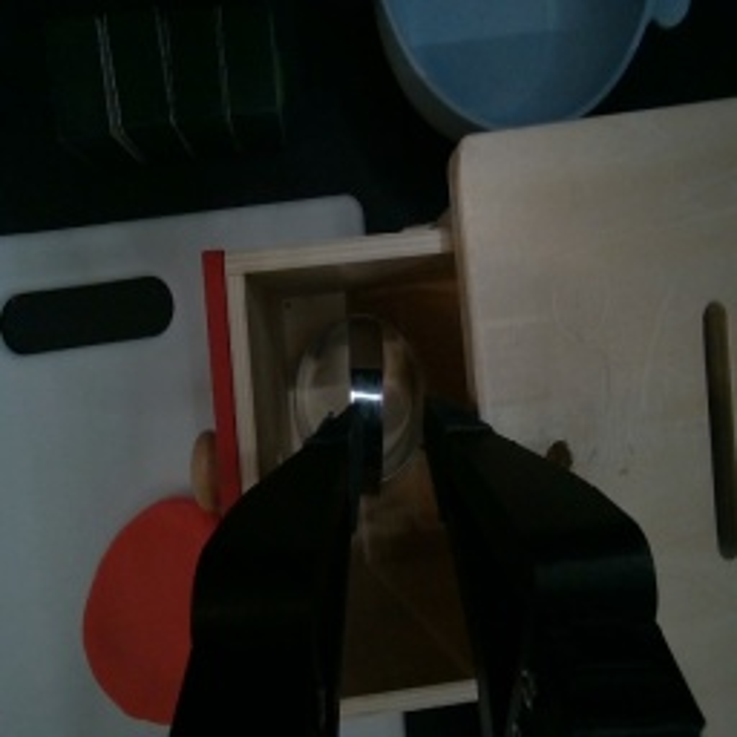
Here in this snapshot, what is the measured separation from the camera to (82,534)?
212 mm

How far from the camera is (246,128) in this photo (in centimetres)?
19.2

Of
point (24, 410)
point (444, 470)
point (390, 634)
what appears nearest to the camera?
point (444, 470)

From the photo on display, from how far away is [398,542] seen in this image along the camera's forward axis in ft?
0.719

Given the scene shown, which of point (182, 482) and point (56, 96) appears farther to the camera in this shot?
point (182, 482)

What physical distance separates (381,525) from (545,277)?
5.00 inches

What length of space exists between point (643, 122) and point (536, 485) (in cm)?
9.4

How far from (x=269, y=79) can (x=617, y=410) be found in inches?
6.23

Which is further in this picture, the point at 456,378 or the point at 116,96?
the point at 456,378

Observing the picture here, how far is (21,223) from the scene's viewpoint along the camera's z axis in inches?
8.28

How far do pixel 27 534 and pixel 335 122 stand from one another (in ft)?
0.685

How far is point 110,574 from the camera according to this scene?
206 mm

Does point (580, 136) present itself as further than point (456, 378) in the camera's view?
No

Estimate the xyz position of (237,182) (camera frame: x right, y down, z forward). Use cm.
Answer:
(-6.2, -6.8, 21.7)

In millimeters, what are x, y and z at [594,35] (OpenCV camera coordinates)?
(105, -115, 205)

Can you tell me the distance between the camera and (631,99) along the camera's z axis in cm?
23.7

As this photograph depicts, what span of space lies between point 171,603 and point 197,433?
60mm

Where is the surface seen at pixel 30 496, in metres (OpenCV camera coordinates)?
(-0.159, 0.045, 0.211)

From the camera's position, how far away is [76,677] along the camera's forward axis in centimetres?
21.2

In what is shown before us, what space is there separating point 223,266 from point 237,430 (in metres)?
0.036

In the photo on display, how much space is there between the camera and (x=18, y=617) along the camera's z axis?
0.211m

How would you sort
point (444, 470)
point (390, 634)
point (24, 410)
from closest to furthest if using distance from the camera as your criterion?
point (444, 470) < point (390, 634) < point (24, 410)

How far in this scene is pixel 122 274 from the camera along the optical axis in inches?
8.37
